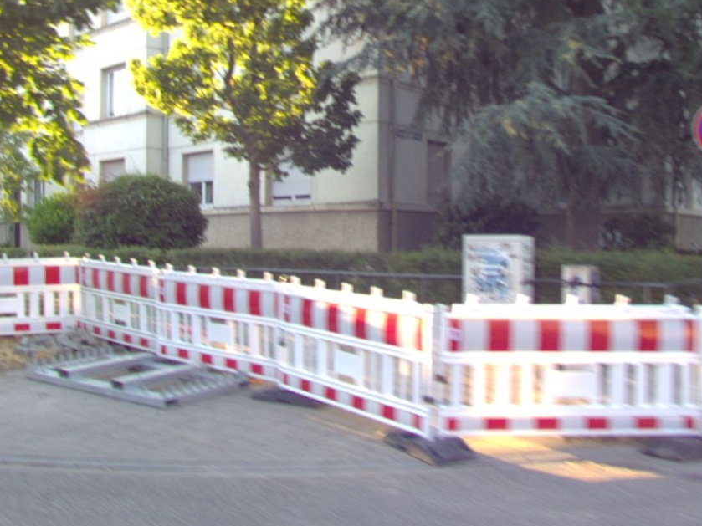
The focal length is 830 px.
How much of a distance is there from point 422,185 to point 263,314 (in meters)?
13.9

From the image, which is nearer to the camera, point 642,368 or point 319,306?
point 642,368

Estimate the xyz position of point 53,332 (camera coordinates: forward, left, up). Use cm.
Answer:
(1094, 396, -90)

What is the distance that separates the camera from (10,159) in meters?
27.9

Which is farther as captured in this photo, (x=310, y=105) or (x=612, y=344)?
(x=310, y=105)

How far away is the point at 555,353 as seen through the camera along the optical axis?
6.46m

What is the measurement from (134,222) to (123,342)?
26.8 ft

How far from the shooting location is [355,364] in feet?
36.7

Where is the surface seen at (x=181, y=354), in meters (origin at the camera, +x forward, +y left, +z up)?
(9.14, 1.87, -0.99)

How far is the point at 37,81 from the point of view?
10.1m

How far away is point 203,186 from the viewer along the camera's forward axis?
80.8 ft

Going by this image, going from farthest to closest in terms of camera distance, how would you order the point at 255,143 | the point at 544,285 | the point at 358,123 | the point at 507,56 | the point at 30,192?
1. the point at 30,192
2. the point at 358,123
3. the point at 255,143
4. the point at 507,56
5. the point at 544,285

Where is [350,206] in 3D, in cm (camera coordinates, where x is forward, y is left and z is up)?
(2053, 4, 137)

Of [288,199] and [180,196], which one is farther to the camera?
[288,199]

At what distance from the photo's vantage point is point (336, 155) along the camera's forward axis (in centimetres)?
1666

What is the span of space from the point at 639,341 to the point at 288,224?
15851mm

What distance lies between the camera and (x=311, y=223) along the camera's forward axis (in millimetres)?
21282

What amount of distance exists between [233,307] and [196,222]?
1057 centimetres

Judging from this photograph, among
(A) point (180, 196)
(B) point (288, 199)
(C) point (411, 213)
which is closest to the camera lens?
(A) point (180, 196)

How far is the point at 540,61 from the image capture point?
41.8 ft

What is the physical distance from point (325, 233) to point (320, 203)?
2.53 feet

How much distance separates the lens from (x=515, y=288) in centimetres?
982

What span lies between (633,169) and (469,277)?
546 centimetres
